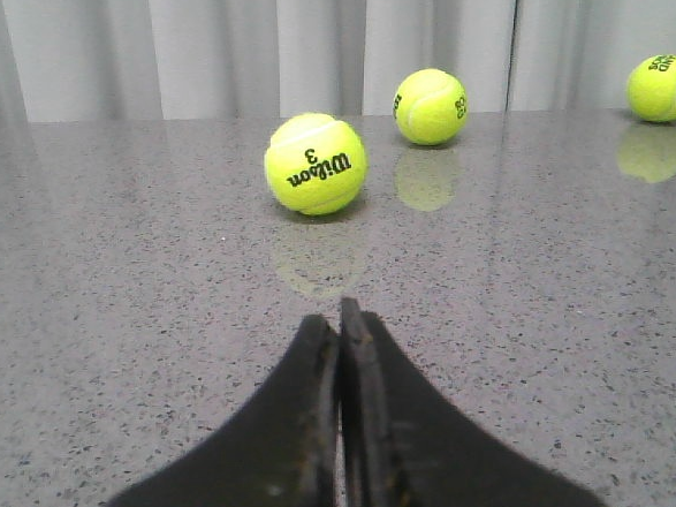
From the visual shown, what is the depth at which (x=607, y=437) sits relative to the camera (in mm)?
209

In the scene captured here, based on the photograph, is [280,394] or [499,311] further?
[499,311]

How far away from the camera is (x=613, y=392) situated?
22.9 centimetres

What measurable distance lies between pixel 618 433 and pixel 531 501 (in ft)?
0.57

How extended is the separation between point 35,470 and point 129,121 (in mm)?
552

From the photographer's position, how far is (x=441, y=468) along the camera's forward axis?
0.07 meters

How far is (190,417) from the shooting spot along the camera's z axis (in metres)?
0.23

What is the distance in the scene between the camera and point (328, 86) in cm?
64.2

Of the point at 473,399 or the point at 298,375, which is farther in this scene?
the point at 473,399

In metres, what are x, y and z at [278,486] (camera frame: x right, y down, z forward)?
(-0.006, 0.025, 0.062)

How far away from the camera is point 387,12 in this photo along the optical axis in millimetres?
598

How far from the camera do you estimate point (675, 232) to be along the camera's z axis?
13.83 inches

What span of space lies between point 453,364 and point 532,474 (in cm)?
18.6

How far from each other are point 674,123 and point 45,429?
1.959ft

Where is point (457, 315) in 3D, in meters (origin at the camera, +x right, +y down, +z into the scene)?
(0.059, 0.030, 0.281)

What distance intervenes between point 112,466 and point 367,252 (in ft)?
0.61

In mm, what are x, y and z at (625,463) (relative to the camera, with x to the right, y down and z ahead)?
(98, 71, 198)

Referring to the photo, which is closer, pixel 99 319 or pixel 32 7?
pixel 99 319

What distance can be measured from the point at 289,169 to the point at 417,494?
1.047 feet

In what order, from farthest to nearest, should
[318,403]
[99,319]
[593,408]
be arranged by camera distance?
[99,319] > [593,408] > [318,403]

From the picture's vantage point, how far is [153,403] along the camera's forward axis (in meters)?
0.23

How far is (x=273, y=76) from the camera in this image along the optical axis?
0.64m

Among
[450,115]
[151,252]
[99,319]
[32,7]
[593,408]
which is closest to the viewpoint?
[593,408]
